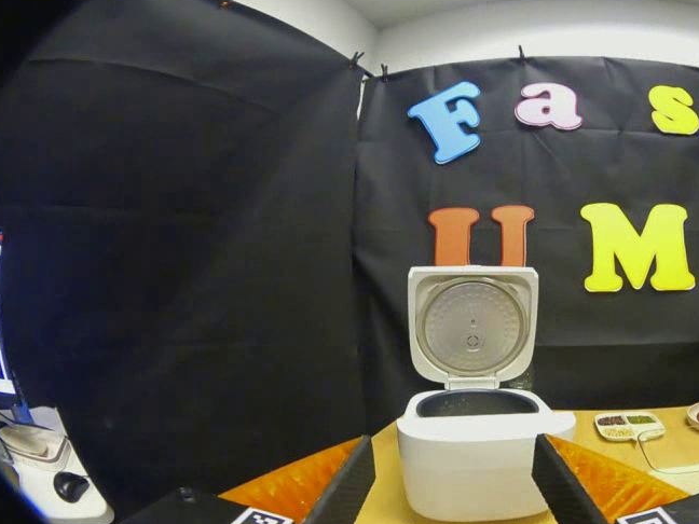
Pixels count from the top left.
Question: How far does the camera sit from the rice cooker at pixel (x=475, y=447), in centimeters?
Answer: 30.3 centimeters

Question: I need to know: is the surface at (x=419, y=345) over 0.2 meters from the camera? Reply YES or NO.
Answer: YES

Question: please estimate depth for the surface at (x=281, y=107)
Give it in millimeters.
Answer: 943 millimeters

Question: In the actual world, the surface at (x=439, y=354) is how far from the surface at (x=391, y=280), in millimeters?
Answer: 497 millimeters

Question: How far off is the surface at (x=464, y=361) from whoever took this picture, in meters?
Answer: 0.568 meters

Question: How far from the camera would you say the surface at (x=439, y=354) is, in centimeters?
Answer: 58.0 centimeters

